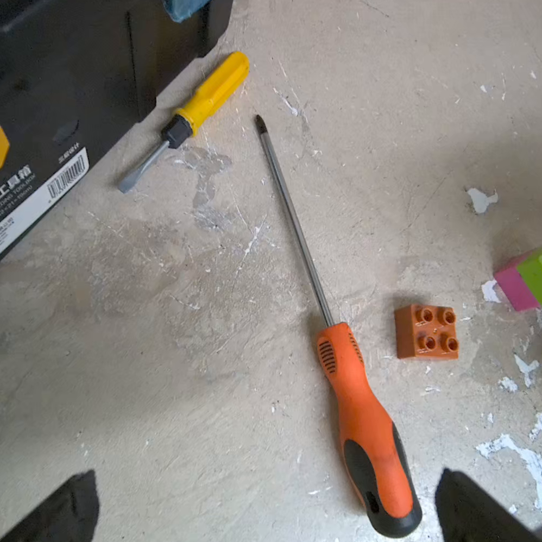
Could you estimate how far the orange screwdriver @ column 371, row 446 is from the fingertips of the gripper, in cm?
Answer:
About 11.4 cm.
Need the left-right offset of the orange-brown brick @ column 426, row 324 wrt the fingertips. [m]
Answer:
Right by 0.099 m.
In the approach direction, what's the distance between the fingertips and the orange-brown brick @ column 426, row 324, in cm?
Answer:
About 13.6 cm.
